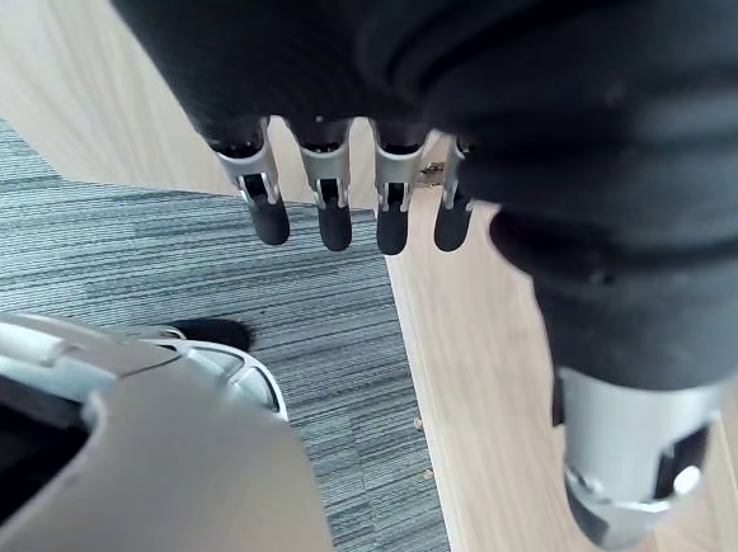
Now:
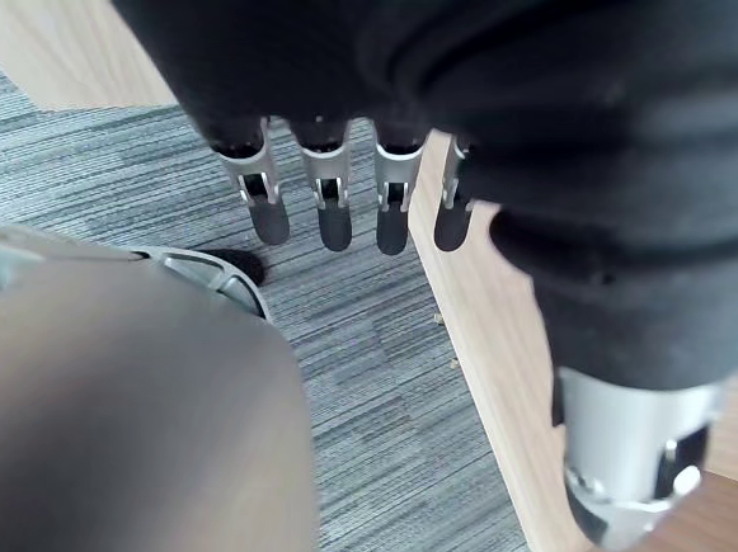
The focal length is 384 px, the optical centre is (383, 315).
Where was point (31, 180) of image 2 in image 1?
[40, 238]
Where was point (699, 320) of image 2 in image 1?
on the gripper
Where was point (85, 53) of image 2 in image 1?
[117, 146]
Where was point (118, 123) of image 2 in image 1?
[139, 197]
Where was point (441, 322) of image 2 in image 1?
[420, 428]
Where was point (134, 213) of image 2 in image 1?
[133, 283]
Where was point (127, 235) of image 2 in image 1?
[122, 302]
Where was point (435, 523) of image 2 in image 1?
out of view
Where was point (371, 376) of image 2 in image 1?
[340, 477]
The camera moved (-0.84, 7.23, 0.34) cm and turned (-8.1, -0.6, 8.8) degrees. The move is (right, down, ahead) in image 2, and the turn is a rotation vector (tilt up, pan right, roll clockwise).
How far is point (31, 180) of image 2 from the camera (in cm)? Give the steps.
Same point in image 1: (40, 238)
Lens distortion: small
Corrected for the turn = (40, 238) rotated by (8.1, 0.6, -8.8) degrees = (25, 236)
Shift in y = 236 − 180 = 56 px
Pixels from centre = 236 − 315 = -79 px
Depth = (focal length × move down − pixels from centre × move ahead) / shift = (384 × 7.23 − (-79) × 0.34) / 56 = (2776.32 − (-26.86)) / 56 = 2803.18 / 56 = 50.1 cm
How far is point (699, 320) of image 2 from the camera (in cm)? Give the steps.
Same point in image 1: it moves with the camera, so can't triangulate
Depth by eye ≈ 4.0 cm
